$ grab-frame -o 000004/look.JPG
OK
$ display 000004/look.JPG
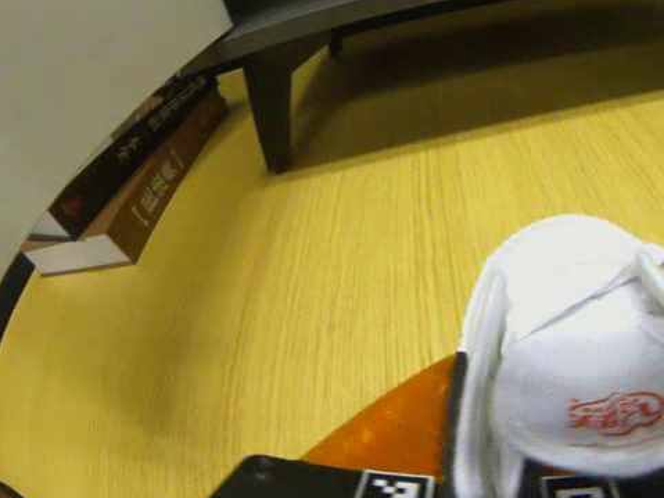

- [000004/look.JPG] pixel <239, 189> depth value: 37.8 cm
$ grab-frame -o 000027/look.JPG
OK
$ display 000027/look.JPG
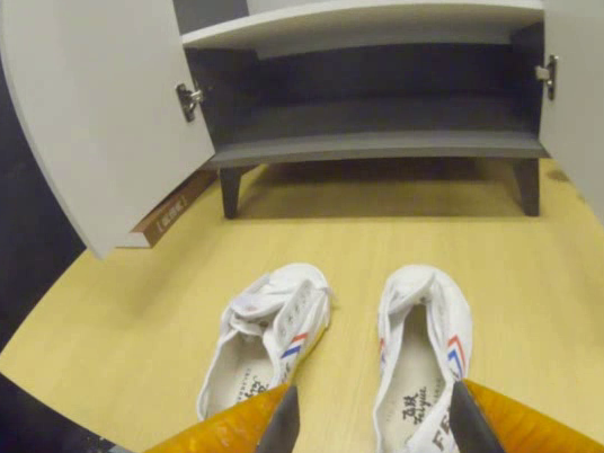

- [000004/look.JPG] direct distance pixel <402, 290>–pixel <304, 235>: 9.3 cm
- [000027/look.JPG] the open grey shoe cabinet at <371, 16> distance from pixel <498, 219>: 40.6 cm
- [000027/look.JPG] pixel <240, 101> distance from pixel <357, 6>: 38.4 cm
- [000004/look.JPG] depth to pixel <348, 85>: 43.8 cm
